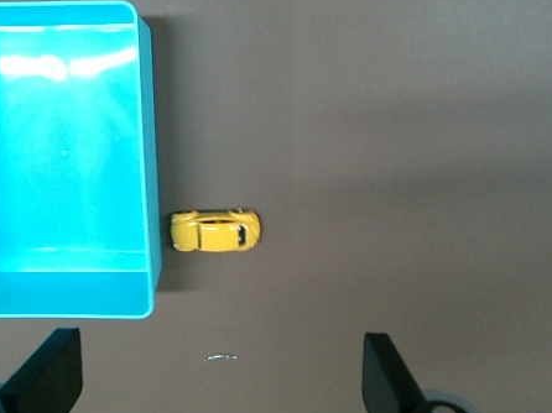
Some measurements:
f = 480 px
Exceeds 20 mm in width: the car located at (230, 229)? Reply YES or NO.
YES
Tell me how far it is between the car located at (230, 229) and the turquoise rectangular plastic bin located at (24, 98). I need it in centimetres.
About 28.7 cm
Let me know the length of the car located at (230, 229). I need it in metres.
About 0.106 m
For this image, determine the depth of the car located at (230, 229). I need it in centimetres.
About 55.9 cm
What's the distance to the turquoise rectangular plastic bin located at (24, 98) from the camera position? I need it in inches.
About 22.1 in
